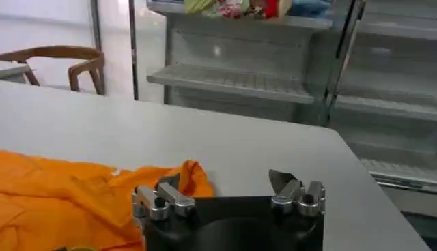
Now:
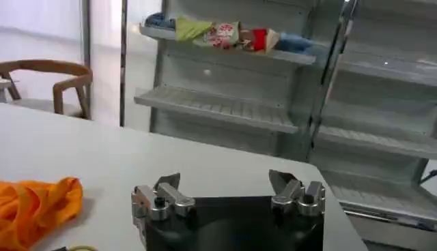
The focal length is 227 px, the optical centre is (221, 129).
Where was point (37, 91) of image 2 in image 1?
[54, 78]
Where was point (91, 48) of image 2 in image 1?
[101, 31]
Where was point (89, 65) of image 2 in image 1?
[101, 49]
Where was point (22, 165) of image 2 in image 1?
[48, 136]
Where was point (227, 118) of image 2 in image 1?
[240, 91]
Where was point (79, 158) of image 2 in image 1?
[99, 129]
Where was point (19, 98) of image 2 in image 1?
[37, 84]
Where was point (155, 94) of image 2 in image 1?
[167, 72]
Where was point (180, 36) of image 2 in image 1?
[189, 8]
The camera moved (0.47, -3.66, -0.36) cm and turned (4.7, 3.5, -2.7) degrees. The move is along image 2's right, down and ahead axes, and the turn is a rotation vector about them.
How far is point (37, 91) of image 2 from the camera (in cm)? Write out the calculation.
Same point in image 1: (54, 78)
Lens distortion: small
Corrected for the turn = (54, 78) rotated by (-4.7, -3.5, 2.7) degrees = (37, 87)
Parallax in y = 87 - 91 = -4 px, too small to triangulate
Depth by eye ≈ 195.7 cm
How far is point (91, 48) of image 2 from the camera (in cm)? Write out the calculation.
Same point in image 1: (101, 31)
Lens distortion: small
Corrected for the turn = (101, 31) rotated by (-4.7, -3.5, 2.7) degrees = (91, 44)
Parallax in y = 44 - 48 = -4 px, too small to triangulate
Depth by eye ≈ 179.1 cm
